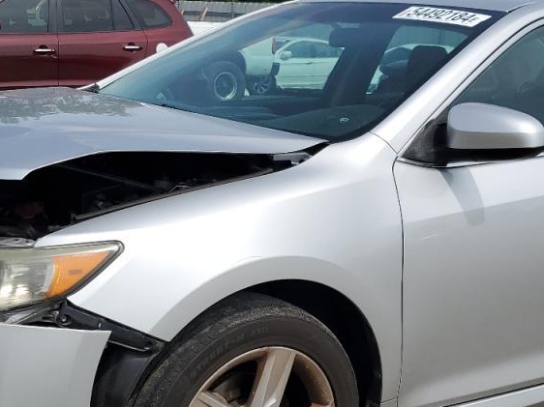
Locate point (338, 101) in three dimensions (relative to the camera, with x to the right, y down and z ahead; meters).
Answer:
(0.21, -0.32, 3.44)

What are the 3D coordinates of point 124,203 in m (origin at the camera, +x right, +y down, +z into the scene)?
(-0.37, 0.00, 2.70)

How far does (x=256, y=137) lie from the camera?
308cm

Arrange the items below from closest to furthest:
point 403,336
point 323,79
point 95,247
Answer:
point 95,247, point 403,336, point 323,79

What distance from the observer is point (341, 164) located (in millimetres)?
2998

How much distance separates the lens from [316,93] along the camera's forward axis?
358cm

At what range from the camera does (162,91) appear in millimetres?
3929

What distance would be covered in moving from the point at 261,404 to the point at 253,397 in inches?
1.3

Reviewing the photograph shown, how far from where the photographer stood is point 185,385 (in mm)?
2567

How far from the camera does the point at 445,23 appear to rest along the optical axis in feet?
11.8

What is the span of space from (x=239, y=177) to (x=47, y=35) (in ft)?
30.3

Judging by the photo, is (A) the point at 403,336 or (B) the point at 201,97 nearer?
(A) the point at 403,336

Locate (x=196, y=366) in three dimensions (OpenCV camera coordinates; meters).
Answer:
(-0.18, 0.40, 2.59)

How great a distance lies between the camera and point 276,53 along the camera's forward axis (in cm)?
394

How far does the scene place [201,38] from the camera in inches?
172

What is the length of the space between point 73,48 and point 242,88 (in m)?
8.28

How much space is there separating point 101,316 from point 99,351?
0.27ft

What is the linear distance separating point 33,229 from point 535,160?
5.36 feet

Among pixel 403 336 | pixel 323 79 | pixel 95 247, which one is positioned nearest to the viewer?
pixel 95 247

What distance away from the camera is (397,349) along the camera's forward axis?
9.97ft

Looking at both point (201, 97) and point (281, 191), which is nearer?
point (281, 191)

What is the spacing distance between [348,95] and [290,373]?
101cm

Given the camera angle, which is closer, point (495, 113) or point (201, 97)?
point (495, 113)
